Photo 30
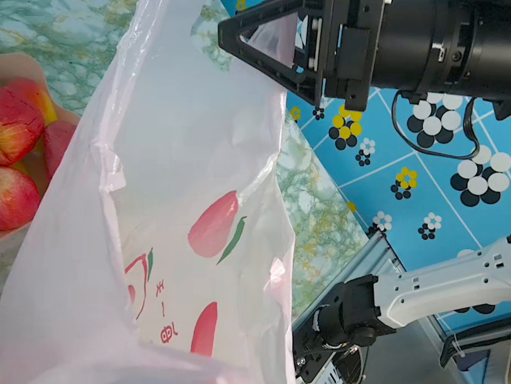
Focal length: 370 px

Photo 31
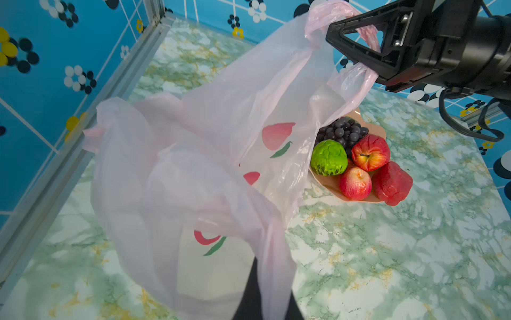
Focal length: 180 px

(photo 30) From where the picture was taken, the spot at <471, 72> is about 22.2 cm away.
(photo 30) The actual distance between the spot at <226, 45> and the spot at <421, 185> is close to 66.0 cm.
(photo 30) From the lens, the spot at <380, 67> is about 23.1 cm away.
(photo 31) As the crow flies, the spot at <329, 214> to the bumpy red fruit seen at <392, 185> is 13.3 cm.
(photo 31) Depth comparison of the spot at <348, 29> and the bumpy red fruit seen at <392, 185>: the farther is the bumpy red fruit seen at <392, 185>.
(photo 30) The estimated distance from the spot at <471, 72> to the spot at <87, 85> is 54.2 cm.
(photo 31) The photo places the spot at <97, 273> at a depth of 26.1 cm.
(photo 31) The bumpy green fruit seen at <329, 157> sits 34.2 cm from the camera.
